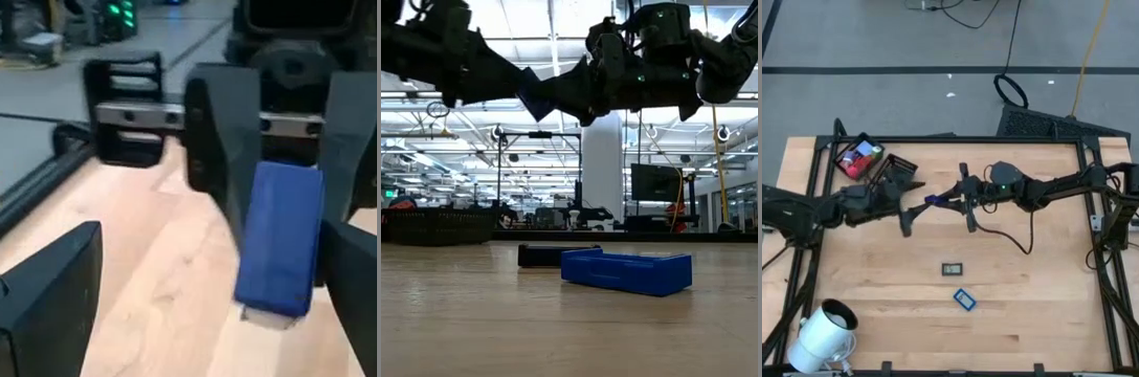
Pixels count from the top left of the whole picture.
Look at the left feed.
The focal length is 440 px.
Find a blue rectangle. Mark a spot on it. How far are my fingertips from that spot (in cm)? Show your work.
Where the fingertips would meet: at (208, 234), depth ≈ 11.0 cm
Blue rectangle: at (279, 242), depth ≈ 9.9 cm
Ahead = object depth - fingertip depth = 9.9 - 11.0 = -1.1 cm
Right of the fingertips ≈ 1.5 cm
Down from the fingertips ≈ 0.0 cm
Total distance = sqrt(ahead^2 + right^2 + down^2) = sqrt((-1.1)^2 + 1.5^2 + 0.0^2) = 1.9 cm
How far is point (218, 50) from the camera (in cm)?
402.9
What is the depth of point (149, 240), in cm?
44.7
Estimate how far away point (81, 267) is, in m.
0.087
